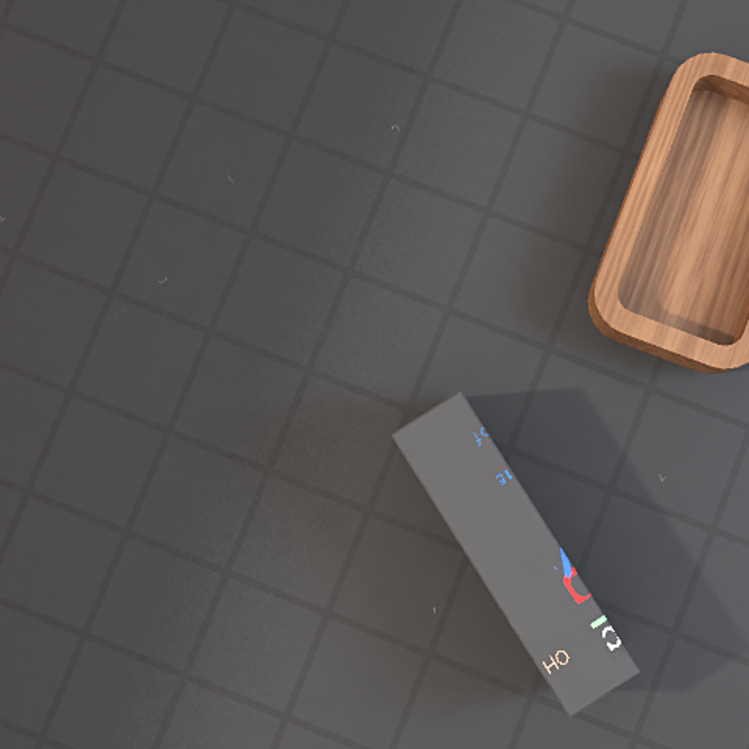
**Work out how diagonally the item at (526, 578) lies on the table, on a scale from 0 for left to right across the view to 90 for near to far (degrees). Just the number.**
58

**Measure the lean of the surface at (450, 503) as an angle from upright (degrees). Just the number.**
90

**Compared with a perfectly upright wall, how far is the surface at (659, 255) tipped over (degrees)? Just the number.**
90

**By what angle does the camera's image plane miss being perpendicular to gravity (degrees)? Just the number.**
7

